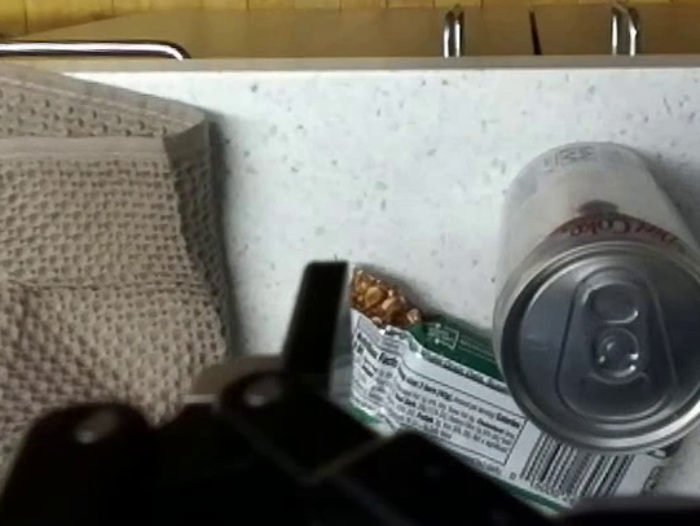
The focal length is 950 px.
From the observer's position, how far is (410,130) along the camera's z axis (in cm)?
32.1

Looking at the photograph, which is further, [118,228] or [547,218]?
[118,228]

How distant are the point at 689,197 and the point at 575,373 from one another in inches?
4.81

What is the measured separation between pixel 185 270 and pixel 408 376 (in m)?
0.084

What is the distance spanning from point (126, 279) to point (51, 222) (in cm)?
3.3

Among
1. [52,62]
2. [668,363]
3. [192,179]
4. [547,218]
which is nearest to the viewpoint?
[668,363]

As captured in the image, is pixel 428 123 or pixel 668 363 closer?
pixel 668 363

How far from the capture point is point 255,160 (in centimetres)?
33.1

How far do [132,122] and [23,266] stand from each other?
0.064m

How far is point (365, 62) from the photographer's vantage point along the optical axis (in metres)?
0.325

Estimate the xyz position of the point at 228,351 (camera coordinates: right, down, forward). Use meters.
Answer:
(-0.041, 0.030, 0.335)

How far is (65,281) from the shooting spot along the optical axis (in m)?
0.339

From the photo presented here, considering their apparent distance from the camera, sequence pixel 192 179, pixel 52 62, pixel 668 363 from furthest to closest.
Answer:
pixel 52 62
pixel 192 179
pixel 668 363

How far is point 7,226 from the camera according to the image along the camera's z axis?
33.9cm

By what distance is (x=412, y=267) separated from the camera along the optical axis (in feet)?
1.103

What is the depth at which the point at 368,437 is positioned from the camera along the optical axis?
10.3cm

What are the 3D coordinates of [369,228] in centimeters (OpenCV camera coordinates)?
(0.7, -1.2, 33.3)

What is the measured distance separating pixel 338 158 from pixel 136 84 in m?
0.074

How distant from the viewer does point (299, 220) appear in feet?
1.100

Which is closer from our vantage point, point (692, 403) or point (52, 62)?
point (692, 403)

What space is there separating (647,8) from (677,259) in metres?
0.910

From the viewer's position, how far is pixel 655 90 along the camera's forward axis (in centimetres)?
30.7

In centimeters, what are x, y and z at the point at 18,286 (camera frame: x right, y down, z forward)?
(-11.4, 0.8, 34.1)
